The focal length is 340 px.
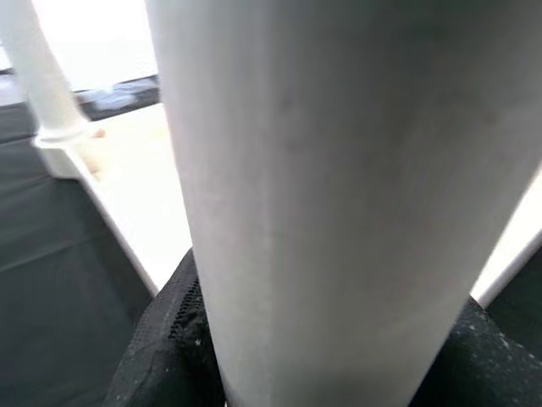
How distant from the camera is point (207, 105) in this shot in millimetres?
42

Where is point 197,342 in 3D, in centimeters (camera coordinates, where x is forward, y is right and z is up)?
(6.2, -1.3, -2.6)

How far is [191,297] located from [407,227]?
4.3 centimetres

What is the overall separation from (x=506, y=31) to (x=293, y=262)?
36 millimetres

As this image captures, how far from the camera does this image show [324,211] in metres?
0.045

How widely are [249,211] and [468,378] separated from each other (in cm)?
4.7

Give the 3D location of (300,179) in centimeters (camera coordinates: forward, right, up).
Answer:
(4.3, 0.4, 0.3)

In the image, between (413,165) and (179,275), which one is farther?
(179,275)

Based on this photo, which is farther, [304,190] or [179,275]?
[179,275]

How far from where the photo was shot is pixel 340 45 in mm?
36

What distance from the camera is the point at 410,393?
62 mm

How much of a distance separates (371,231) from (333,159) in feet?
0.039

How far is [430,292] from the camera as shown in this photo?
5.3 centimetres

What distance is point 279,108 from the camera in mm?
39

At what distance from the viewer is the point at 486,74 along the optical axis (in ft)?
0.123

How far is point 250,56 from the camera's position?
0.037 meters

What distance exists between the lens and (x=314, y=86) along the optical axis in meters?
0.038

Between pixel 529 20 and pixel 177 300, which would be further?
pixel 177 300

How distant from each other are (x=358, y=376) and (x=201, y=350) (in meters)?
0.028

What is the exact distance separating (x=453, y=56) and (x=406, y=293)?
3.4 centimetres

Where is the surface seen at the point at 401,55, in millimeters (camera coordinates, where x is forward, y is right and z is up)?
(36, 14, 15)
